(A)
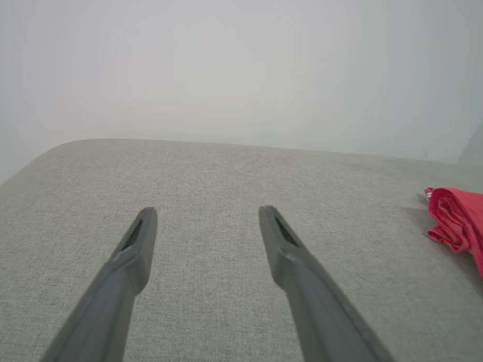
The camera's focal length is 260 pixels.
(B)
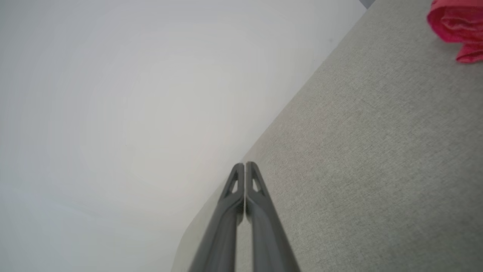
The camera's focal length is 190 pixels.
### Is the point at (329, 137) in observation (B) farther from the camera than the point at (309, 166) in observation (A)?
no

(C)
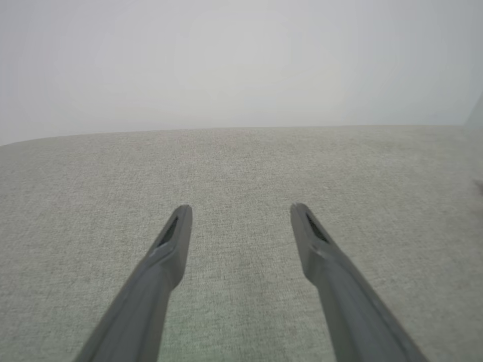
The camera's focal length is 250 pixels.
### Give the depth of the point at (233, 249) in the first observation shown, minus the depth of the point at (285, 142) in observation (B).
-5.1 cm

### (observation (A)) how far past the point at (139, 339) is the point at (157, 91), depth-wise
~40.7 cm

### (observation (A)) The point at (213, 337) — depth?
~20.2 cm

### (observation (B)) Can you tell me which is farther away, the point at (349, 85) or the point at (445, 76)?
the point at (349, 85)

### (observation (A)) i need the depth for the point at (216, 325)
~20.9 cm

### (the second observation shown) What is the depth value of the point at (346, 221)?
~17.3 cm

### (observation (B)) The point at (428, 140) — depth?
~14.3 cm

